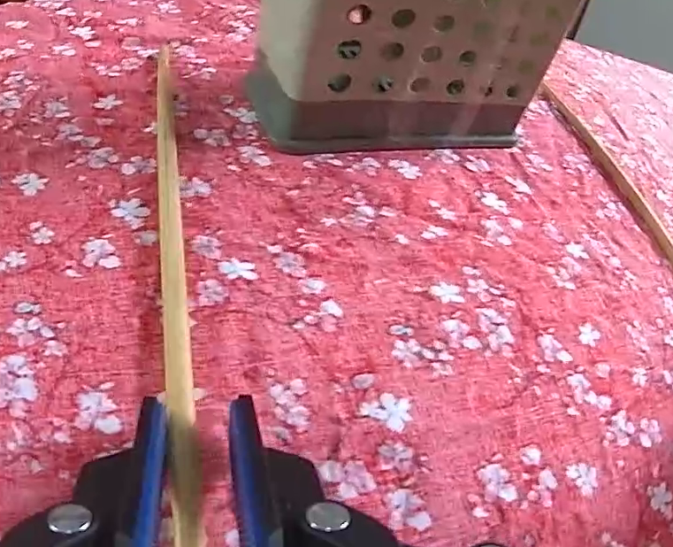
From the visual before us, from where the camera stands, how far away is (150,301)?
146 millimetres

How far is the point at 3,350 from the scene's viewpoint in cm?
12.3

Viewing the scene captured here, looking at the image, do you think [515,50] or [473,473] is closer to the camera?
[473,473]

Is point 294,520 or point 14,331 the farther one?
point 14,331

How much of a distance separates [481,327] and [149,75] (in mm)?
171

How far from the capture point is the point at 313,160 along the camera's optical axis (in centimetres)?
20.4

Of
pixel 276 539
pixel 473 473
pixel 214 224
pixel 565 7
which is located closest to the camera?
pixel 276 539

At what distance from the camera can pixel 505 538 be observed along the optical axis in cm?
12.9

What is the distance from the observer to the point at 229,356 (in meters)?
0.142

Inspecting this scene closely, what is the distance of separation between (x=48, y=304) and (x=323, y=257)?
8.5 centimetres

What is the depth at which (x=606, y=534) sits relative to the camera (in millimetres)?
137

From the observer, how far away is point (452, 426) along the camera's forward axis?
14.7cm

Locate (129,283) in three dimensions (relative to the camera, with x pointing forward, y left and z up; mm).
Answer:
(148, 59, -3)

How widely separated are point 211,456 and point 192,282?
53mm

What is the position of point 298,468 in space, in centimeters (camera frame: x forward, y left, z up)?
(9.2, 0.6, -3.4)

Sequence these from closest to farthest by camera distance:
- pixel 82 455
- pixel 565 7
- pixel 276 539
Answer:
pixel 276 539 < pixel 82 455 < pixel 565 7

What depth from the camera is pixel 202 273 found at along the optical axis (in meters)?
0.158

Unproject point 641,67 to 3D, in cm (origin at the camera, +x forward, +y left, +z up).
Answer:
(44.7, -31.3, 19.4)

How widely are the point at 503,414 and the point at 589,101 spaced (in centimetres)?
26.6

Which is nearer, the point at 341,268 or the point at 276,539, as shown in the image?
the point at 276,539

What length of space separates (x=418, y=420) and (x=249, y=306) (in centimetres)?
5.8

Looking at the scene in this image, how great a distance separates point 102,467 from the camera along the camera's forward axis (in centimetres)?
8.3

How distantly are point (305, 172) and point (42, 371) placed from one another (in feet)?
0.384
